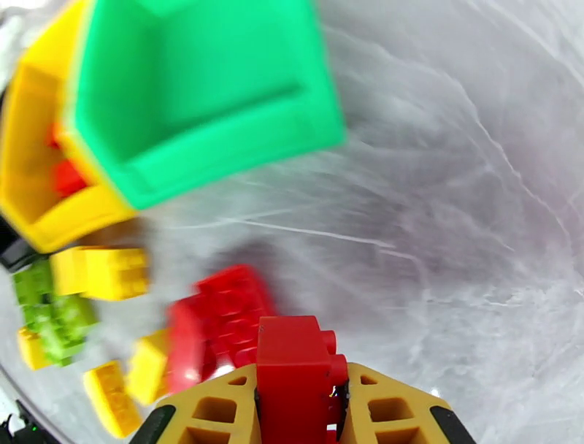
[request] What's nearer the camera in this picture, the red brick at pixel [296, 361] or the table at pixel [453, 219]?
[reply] red brick
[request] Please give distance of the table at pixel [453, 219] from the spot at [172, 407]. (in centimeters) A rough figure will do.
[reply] 15
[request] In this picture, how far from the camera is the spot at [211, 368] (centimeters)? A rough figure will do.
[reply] 15
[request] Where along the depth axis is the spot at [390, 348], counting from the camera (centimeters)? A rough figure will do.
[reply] 15
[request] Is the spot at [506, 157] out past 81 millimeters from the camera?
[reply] yes
